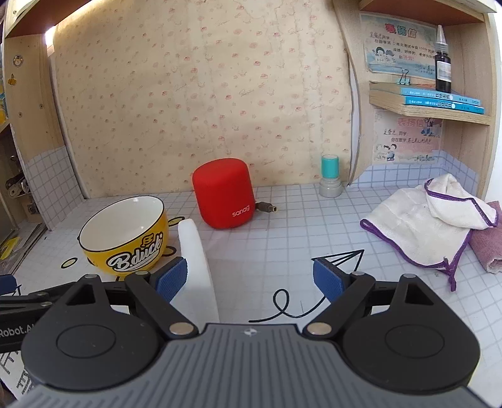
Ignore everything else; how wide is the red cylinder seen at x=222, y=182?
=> Around 7.3 cm across.
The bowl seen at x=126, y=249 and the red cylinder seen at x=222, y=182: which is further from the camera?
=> I think the red cylinder.
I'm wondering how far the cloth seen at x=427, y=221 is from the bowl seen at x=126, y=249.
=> Looks like 34.6 cm.
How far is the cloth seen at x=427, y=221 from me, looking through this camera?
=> It's about 23.6 cm away.
